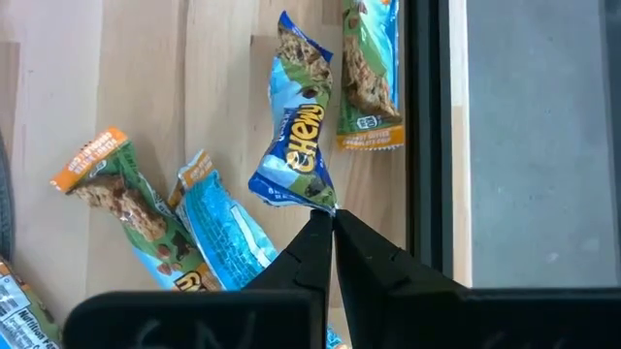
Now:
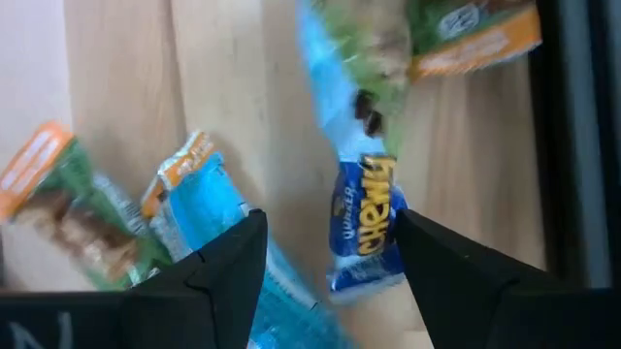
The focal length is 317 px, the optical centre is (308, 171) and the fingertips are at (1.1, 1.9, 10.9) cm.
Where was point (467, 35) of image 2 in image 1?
[370, 130]
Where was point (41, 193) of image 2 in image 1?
[102, 176]
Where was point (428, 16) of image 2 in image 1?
[351, 116]
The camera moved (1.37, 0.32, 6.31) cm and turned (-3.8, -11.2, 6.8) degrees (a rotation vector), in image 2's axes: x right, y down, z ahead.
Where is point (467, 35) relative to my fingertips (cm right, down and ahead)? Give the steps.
In image 1: (370, 130)
Lens distortion: small
Without the rotation = (370, 130) rotated by (3.8, 11.2, -6.8) degrees = (432, 94)
Disparity in y = 94 - 35 = 59 px
Pixels from centre = 94 - 171 = -77 px
Depth = (focal length · move down - pixels from centre · move ahead) / disparity = (317 · 0.32 - (-77) · 6.31) / 59 = (101.44 - (-485.87)) / 59 = 587.31 / 59 = 10.0 cm
Right of the camera = (x - centre x) · depth / focal length = (467 - 308) · 10.0 / 317 = 5.0 cm
Down from the camera = (y - centre y) · depth / focal length = (35 - 171) · 10.0 / 317 = -4.3 cm
From the fingertips = (right, down, depth) - fingertips = (5.0, -4.3, 10.0) - (1.1, 1.9, 10.9) = (3.9, -6.2, -0.9) cm
Is that point where the fingertips would close? no
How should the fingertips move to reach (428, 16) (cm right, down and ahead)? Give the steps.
In image 1: (351, 116)
Lens distortion: small
Without the rotation = (351, 116) rotated by (3.8, 11.2, -6.8) degrees = (409, 82)
Disparity in y = 82 - 16 = 66 px
Pixels from centre = 82 - 171 = -89 px
Depth = (focal length · move down - pixels from centre · move ahead) / disparity = (317 · 0.32 - (-89) · 6.31) / 66 = (101.44 - (-561.59)) / 66 = 663.03 / 66 = 10.0 cm
Right of the camera = (x - centre x) · depth / focal length = (428 - 308) · 10.0 / 317 = 3.8 cm
Down from the camera = (y - centre y) · depth / focal length = (16 - 171) · 10.0 / 317 = -4.9 cm
From the fingertips = (right, down, depth) - fingertips = (3.8, -4.9, 10.0) - (1.1, 1.9, 10.9) = (2.7, -6.8, -0.9) cm
Is that point where the fingertips would close? no
